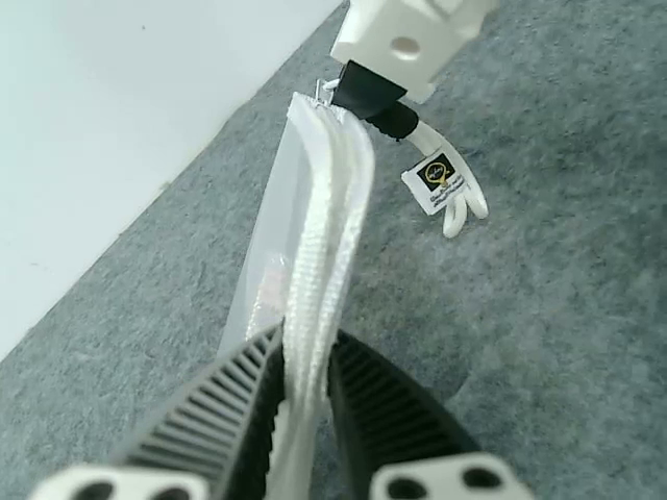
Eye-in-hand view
How far off is the small printed tag at (436, 179) from the spot at (95, 276)?
A. 0.264m B. 0.376m C. 0.185m
B. 0.376m

How far off is the spot at (253, 375) from the spot at (529, 326)?
A. 0.171m B. 0.095m C. 0.309m
A. 0.171m

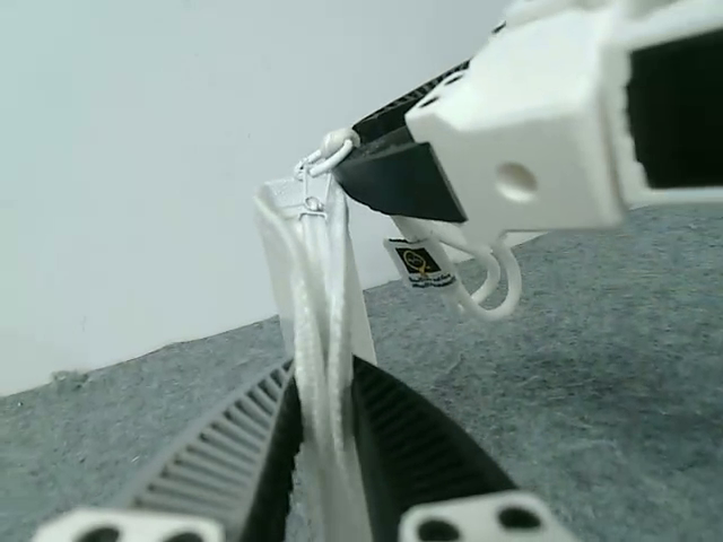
How far off is the spot at (106, 296) from the spot at (133, 63)?
A. 0.448m B. 0.229m
B. 0.229m

How far off is the spot at (184, 490) from the spot at (84, 106)?
A. 0.442m B. 0.240m
A. 0.442m

